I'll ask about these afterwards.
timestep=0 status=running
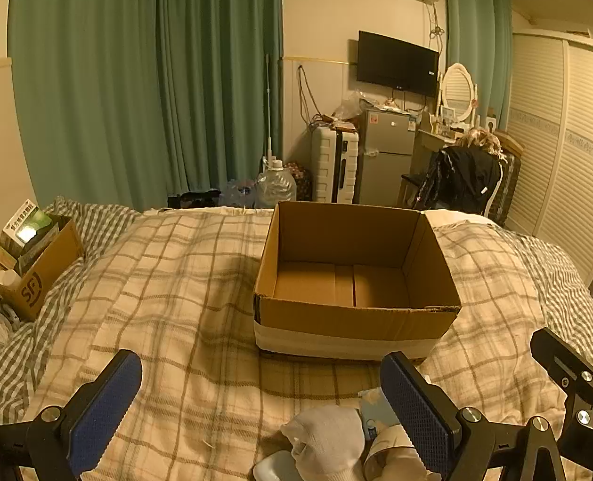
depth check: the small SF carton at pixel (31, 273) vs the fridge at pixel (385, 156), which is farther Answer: The fridge is more distant.
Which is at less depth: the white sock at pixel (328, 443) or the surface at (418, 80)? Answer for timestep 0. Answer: The closer one is the white sock at pixel (328, 443).
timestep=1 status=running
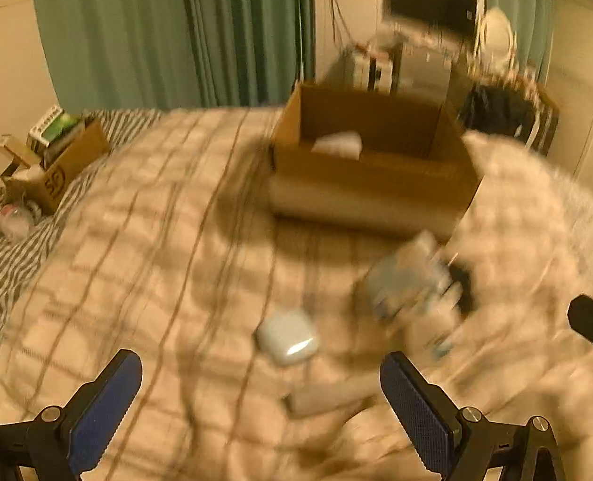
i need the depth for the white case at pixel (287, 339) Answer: Looks like 24.2 cm.
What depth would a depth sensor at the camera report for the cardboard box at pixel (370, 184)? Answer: The cardboard box at pixel (370, 184) sits about 27.4 cm away.
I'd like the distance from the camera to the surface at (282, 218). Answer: I'd estimate 34.8 cm.
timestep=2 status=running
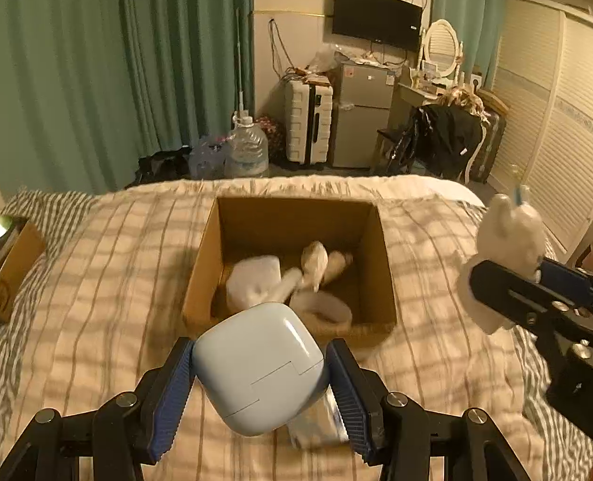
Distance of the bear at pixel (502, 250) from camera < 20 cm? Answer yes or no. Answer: Yes
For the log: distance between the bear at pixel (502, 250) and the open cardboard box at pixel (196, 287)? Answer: About 28.6 cm, straight-line.
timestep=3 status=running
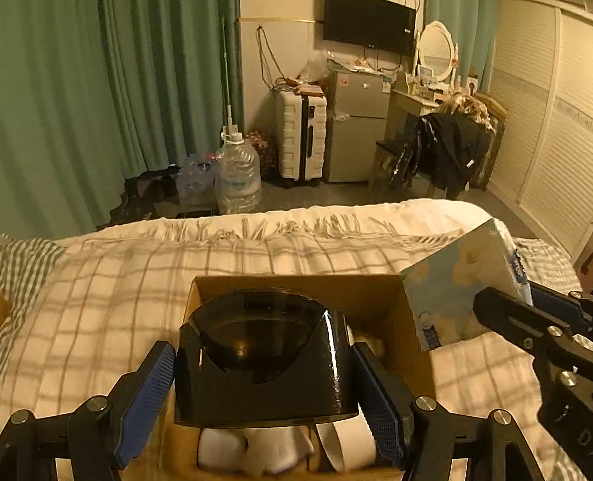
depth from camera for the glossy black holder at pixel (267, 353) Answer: The camera is 9.5 cm from the glossy black holder at pixel (267, 353).
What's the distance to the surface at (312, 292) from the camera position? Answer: It's about 28.5 cm away.
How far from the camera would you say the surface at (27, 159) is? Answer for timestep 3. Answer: About 71.0 cm.
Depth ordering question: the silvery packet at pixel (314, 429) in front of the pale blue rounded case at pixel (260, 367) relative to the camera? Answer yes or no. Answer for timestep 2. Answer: No
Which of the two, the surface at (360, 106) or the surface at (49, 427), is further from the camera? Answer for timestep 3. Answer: I think the surface at (360, 106).
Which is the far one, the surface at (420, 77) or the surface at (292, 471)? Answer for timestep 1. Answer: Farther: the surface at (420, 77)
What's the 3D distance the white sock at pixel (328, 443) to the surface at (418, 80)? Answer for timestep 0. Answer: Best guess: 256.4 cm.
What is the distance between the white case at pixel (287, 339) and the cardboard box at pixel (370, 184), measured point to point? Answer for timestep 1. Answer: The distance is about 16.5 cm.
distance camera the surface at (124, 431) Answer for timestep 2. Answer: 5.2 cm from the camera.
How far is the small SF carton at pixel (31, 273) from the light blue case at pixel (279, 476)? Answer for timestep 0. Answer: My estimate is 48.8 cm.
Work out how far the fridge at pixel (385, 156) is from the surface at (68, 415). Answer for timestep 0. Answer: 214.9 cm
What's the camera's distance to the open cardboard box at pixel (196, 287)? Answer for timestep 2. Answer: I'd say 30.2 cm.
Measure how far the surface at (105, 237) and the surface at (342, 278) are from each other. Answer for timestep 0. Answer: They're about 47.9 cm apart.
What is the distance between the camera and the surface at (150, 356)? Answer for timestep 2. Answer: The camera is 30.5 cm from the surface at (150, 356).
